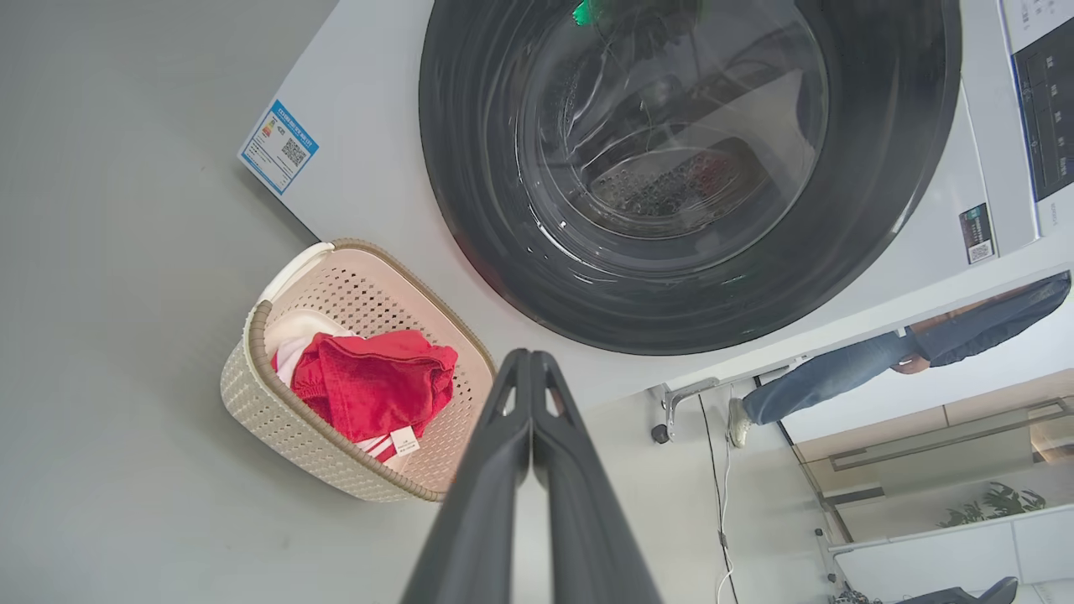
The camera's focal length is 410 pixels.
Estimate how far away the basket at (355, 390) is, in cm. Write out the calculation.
Actual size: about 24.0 cm
Opposite edges: (307, 471), (420, 282)
Size in the image = sqrt((420 - 307)^2 + (471 - 282)^2) = 220 px
Depth = focal length * actual size / size in the image = 410 * 24.0 / 220 = 44.7 cm
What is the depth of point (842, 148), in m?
0.352
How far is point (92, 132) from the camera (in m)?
0.400
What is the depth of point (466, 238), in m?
0.458
